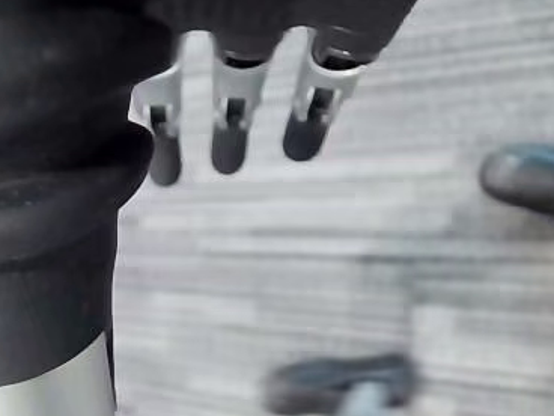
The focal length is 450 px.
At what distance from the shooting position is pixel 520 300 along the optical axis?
555 millimetres

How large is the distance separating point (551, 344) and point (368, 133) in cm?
30.7

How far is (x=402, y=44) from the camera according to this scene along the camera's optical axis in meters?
0.581

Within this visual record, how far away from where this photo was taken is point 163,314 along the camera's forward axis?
679 mm

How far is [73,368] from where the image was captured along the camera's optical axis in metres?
0.061

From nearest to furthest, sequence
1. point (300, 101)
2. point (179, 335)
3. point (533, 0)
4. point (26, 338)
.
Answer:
point (26, 338) → point (300, 101) → point (533, 0) → point (179, 335)

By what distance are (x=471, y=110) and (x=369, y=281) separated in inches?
8.94

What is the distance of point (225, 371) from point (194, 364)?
4.9 cm

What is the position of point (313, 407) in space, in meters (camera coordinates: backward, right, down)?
(-0.616, 0.047, 0.266)

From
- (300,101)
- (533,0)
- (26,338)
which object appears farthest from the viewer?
(533,0)

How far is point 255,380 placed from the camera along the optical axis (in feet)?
2.097

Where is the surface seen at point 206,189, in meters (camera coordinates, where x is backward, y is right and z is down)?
(-0.652, -0.102, -0.028)

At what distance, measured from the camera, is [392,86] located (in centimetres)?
58.5

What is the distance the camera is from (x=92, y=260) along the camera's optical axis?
62 millimetres

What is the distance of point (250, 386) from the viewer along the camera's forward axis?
0.642m

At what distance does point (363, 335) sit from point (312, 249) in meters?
0.124

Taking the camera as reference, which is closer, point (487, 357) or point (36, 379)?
point (36, 379)

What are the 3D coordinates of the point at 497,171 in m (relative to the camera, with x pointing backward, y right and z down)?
(-0.556, 0.238, -0.040)

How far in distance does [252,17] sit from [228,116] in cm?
7.7

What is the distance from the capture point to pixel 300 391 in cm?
62.1

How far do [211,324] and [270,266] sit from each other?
12.8 centimetres

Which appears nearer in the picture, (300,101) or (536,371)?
(300,101)

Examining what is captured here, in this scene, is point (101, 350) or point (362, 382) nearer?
point (101, 350)
